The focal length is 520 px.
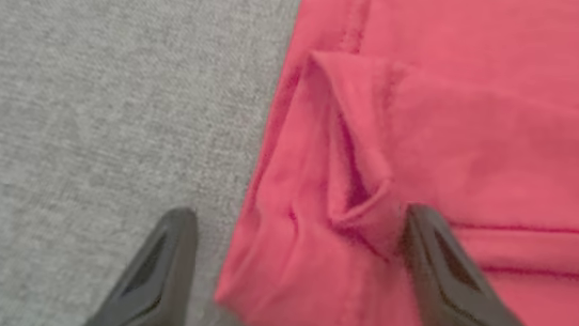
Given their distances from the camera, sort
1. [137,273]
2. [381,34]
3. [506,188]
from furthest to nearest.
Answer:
[381,34], [506,188], [137,273]

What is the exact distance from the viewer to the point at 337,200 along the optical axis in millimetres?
103

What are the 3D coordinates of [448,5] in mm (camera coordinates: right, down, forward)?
(48, -47, 158)

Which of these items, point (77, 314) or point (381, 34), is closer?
point (77, 314)

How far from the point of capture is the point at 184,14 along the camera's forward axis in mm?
137

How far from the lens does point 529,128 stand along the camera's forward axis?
4.86 inches

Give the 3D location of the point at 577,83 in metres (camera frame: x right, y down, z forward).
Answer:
(0.080, -0.022, 0.144)

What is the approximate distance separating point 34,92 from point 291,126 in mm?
56

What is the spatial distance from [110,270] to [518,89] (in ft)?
0.362

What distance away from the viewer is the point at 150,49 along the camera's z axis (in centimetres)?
12.7

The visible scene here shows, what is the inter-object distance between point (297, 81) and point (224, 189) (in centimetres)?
3.4

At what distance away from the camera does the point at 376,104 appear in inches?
4.60

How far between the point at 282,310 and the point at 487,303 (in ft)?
0.110

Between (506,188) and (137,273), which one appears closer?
(137,273)

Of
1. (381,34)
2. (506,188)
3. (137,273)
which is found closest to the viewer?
(137,273)

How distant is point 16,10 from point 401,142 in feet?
0.321

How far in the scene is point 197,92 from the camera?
0.399ft

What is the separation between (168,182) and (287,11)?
2.54 inches

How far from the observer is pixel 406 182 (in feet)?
0.366

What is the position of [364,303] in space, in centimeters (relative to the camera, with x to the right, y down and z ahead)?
(1.3, 2.5, 9.2)

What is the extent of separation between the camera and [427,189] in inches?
4.40

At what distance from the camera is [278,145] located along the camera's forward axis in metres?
0.111

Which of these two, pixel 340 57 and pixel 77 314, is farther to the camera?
pixel 340 57
